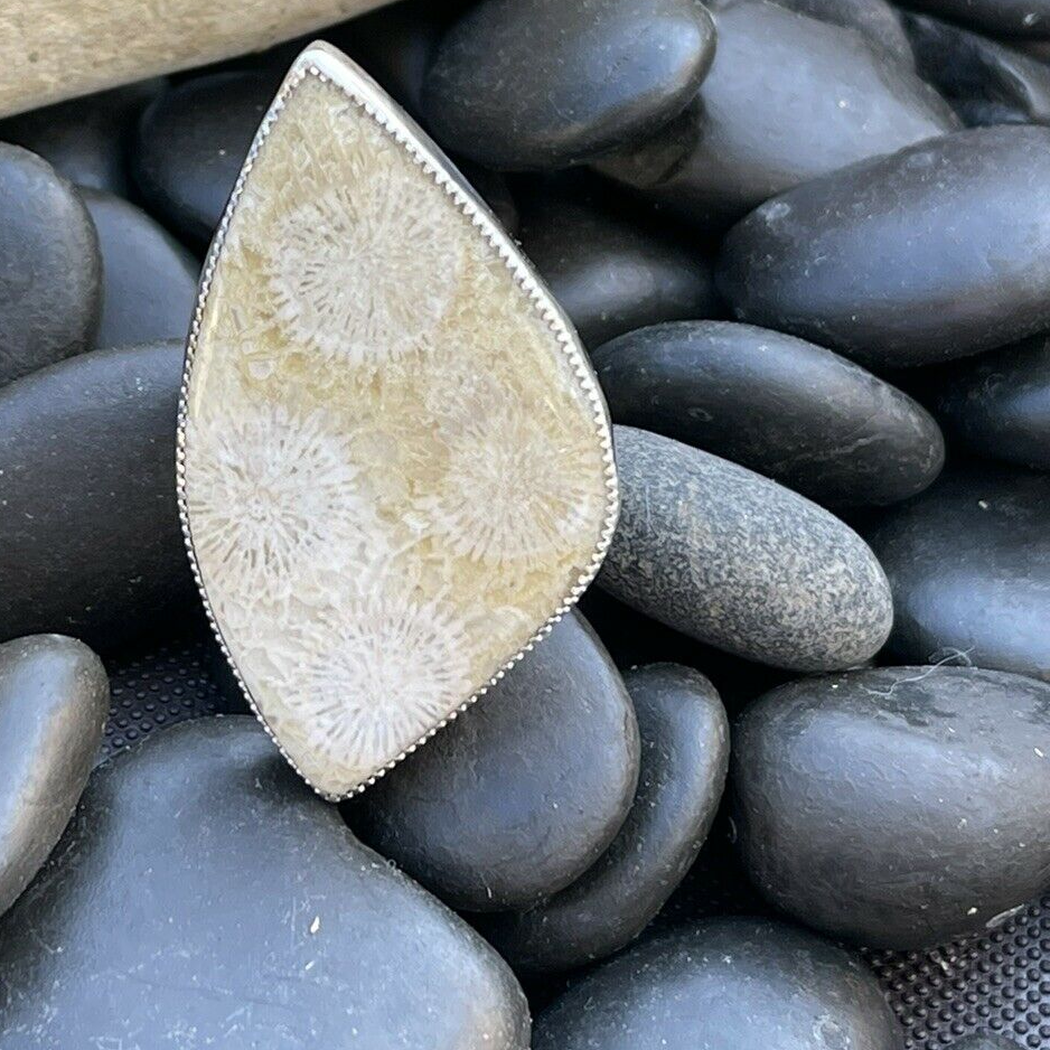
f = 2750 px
### What's the fossilized coral stone at (377,432)'s width, in cm? Round it. Number only.
2

### What does the silver bezel setting at (524,277) measure across, in cm? Round it. Number only.
2

### How long is the fossilized coral stone at (377,432) in actual size, in cm? Round it. Number only.
4

### distance from camera to the flat oval stone at (223,1013), in cm? Round it. Number only.
15

### What depth does the camera see the fossilized coral stone at (377,432) at, in cm? Round it. Number only.
15

### Looking at this picture, how long is the silver bezel setting at (524,277), in cm? Round it. Number only.
4

